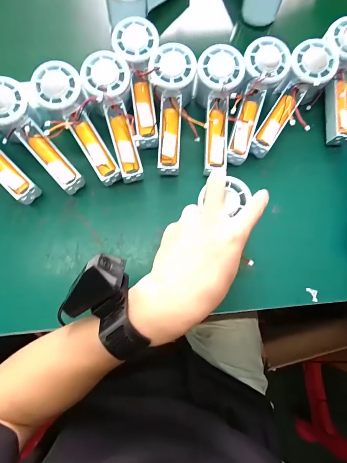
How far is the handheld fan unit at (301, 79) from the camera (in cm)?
36.0
